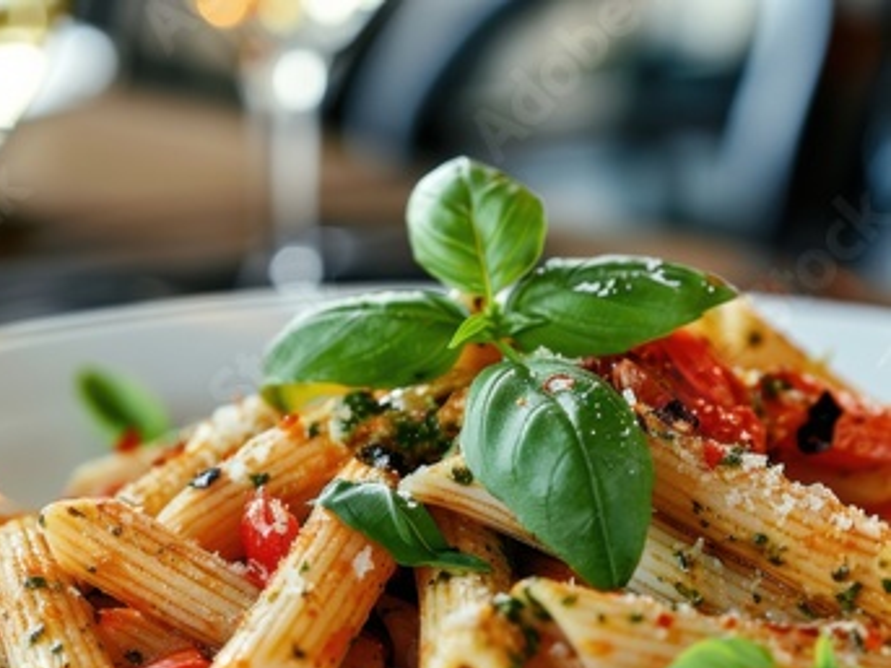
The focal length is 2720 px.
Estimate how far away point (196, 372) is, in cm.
59.8
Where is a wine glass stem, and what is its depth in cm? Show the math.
Pixel: (289, 154)
Opposite edges: (284, 48), (297, 282)
Size in pixels = sqrt((297 - 284)^2 + (282 - 48)^2) = 234 px
Physical size ≈ 7.4 cm
Distance from the camera = focal length * physical size / size in pixels = 2720 * 7.4 / 234 = 86.0 cm
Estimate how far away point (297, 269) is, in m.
0.816
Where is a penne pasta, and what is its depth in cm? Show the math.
Pixel: (661, 554)
Opposite edges: (401, 482), (796, 606)
Size in pixels = sqrt((796 - 401)^2 + (606 - 482)^2) = 414 px
Physical size ≈ 6.5 cm
Distance from the camera = focal length * physical size / size in pixels = 2720 * 6.5 / 414 = 42.7 cm
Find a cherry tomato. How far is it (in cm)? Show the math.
Pixel: (697, 388)
Opposite edges: (640, 346), (762, 437)
Size in pixels = sqrt((762 - 640)^2 + (437 - 346)^2) = 152 px
Physical size ≈ 2.6 cm
Distance from the camera = focal length * physical size / size in pixels = 2720 * 2.6 / 152 = 46.5 cm
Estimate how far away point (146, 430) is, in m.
0.562
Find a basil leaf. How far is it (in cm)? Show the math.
Pixel: (606, 305)
Opposite edges: (505, 315), (731, 289)
Size in pixels = sqrt((731 - 505)^2 + (315 - 289)^2) = 227 px
Physical size ≈ 3.7 cm
Distance from the camera = focal length * physical size / size in pixels = 2720 * 3.7 / 227 = 44.3 cm
